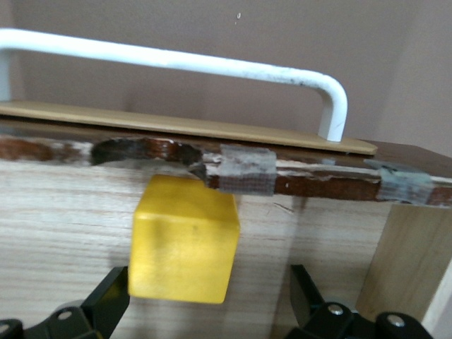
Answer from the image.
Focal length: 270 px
Question: Let's figure out how wide the block at (184, 239) is.
1) 4.9 cm
2) 2.6 cm
Answer: 1) 4.9 cm

Question: Judging from the image, how far is the handle at (177, 60) from the block at (184, 239)?
1) 4.3 cm
2) 8.0 cm
3) 14.6 cm
Answer: 2) 8.0 cm

Question: Depth of the block at (184, 239) from the viewer?
1) 12.6 cm
2) 5.8 cm
Answer: 1) 12.6 cm

